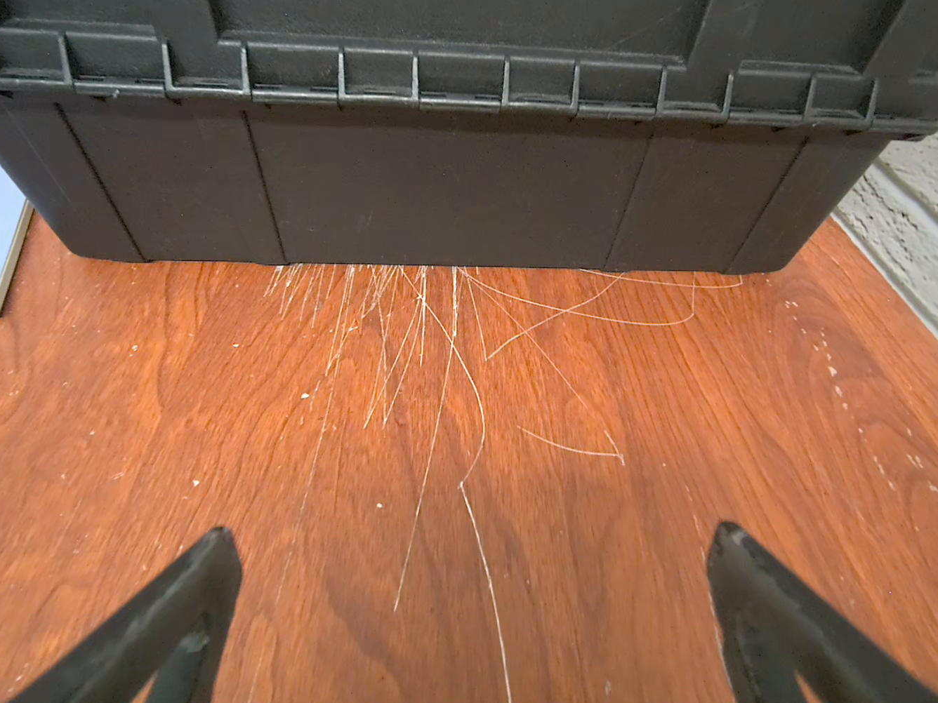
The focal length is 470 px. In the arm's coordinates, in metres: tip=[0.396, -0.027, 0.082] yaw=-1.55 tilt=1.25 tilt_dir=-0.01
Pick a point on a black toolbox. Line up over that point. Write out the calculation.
Black toolbox: pixel (445, 184)
Going straight down, the gripper lands at: (469, 641)
Offset right in the picture ≈ -0.018 m
Offset up in the picture ≈ 0.150 m
Picture right, in the arm's axes = (cos(yaw), sin(yaw)) = (cos(-1.55), sin(-1.55)) = (0.021, -1.000)
Picture up, in the arm's axes = (-sin(yaw), cos(yaw)) = (1.000, 0.021)
Move = offset right * picture right + offset up * picture up = -0.018 * (0.021, -1.000) + 0.150 * (1.000, 0.021) = (0.150, 0.021) m
New position = tip + move = (0.396, -0.027) + (0.150, 0.021) = (0.546, -0.006) m
Distance to move = sqrt(0.150^2 + 0.021^2) = 0.151 m
Already lined up (within 0.02 m)? 0.151 >= 0.02, so no
